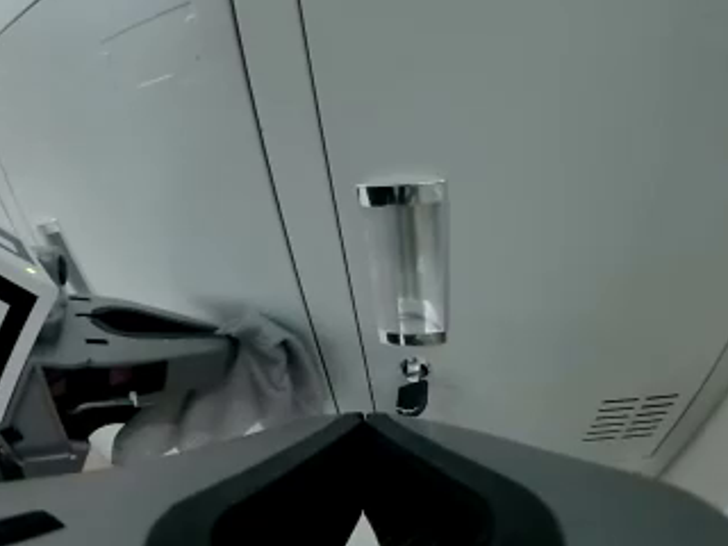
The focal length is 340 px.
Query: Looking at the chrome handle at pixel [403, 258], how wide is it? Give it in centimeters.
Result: 4.2 centimeters
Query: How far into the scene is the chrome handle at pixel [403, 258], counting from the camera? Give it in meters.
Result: 0.185 meters
